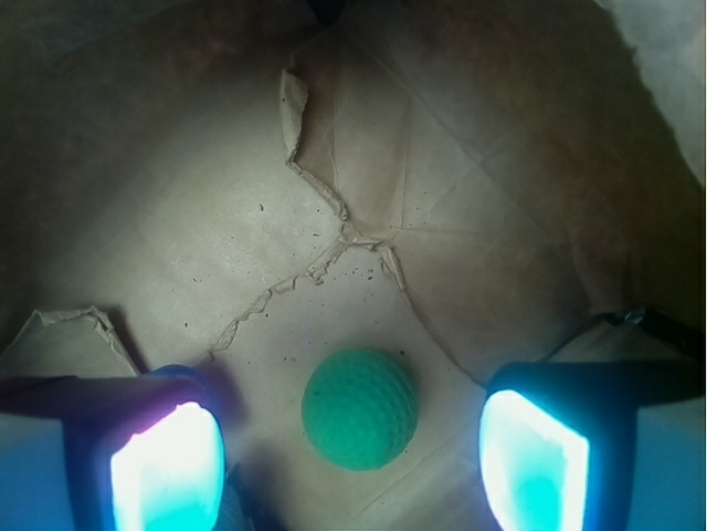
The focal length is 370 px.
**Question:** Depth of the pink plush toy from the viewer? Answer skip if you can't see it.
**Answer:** skip

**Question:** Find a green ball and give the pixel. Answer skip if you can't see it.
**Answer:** (361, 408)

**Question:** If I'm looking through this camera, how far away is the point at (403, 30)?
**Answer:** about 128mm

